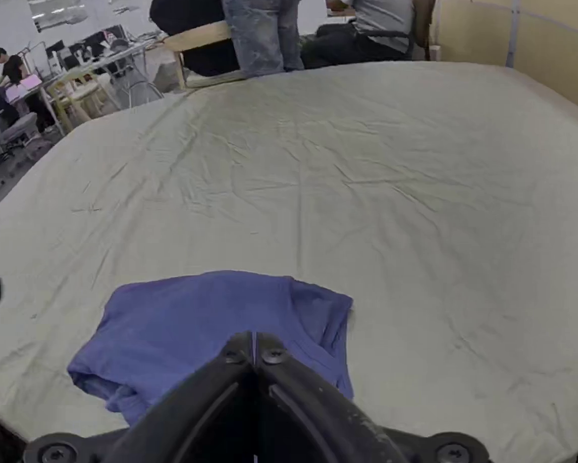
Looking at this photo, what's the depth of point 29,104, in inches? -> 95.1
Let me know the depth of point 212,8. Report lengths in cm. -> 99.8
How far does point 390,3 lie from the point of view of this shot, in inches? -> 42.2
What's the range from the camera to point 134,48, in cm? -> 129.2
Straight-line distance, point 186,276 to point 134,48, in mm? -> 1667
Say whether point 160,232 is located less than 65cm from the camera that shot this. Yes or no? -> Yes.
